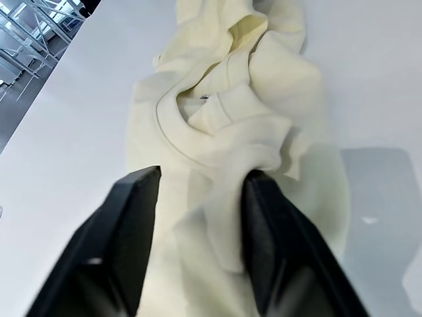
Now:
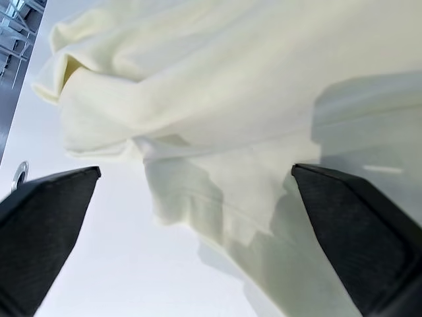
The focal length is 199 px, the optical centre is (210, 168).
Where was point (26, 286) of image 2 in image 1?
on the gripper
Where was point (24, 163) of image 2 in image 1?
[0, 205]
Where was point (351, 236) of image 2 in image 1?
on the gripper
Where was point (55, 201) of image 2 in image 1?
on the gripper
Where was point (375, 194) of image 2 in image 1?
on the gripper
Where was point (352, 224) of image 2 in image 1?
on the gripper
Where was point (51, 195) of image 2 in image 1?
on the gripper
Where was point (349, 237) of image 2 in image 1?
on the gripper
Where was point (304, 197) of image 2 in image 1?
on the gripper
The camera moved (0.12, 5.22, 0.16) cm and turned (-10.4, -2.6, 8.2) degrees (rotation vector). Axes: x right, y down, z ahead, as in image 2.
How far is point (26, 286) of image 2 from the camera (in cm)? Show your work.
Match in image 1: it moves with the camera, so can't triangulate
Estimated depth: about 5.6 cm
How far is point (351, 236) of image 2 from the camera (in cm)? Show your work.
Match in image 1: it moves with the camera, so can't triangulate
Estimated depth: about 6.2 cm
